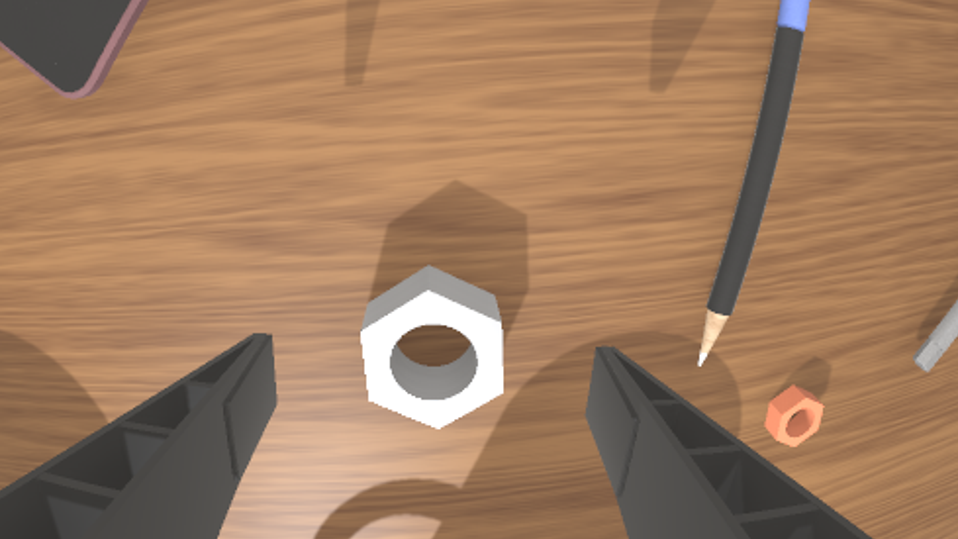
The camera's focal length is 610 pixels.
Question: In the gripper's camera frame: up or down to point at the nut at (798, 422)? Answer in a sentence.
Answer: Camera frame says down.

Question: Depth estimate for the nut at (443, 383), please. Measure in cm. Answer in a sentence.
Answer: That's 17.6 cm.

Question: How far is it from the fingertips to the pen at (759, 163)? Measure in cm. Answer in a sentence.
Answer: It's 11.5 cm.

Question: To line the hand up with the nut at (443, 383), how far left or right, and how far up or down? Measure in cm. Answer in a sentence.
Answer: The move is 0.3 cm right and 2.4 cm down.

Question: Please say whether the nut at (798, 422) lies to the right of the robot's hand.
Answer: yep

